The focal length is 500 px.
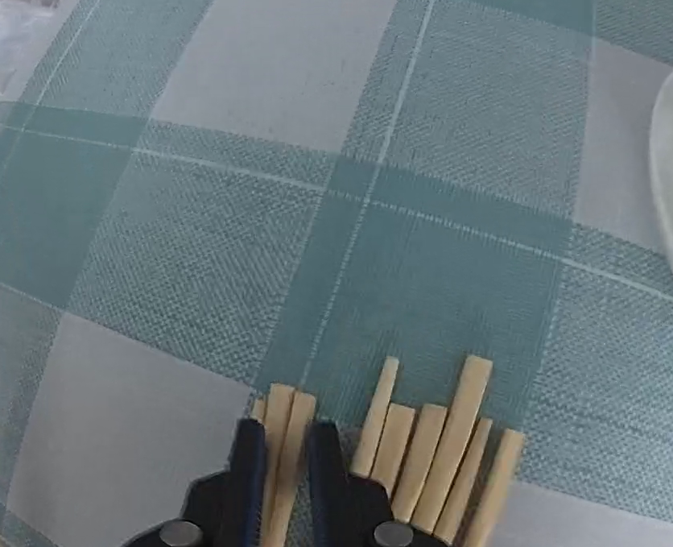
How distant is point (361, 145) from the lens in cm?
13.8

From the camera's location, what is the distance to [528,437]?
0.110 meters

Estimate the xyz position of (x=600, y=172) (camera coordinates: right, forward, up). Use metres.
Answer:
(0.076, 0.125, 0.030)

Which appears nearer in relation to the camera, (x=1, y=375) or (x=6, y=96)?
(x=1, y=375)

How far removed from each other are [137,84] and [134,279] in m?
0.074

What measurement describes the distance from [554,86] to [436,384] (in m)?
0.096

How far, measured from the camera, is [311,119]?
0.143 m

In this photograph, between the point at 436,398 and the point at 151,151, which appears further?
the point at 151,151

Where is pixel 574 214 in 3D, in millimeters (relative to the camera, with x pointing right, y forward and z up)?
(65, 123, 17)

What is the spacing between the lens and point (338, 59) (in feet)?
0.484

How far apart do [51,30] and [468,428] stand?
0.225 meters

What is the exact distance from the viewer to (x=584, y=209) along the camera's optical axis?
0.123m

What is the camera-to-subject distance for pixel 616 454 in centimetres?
10.5

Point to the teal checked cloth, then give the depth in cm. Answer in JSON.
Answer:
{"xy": [291, 137], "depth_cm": 14.2}

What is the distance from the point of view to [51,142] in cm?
15.7

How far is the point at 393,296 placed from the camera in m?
0.126

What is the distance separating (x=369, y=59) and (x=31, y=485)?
0.567 ft

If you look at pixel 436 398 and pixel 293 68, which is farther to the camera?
pixel 293 68
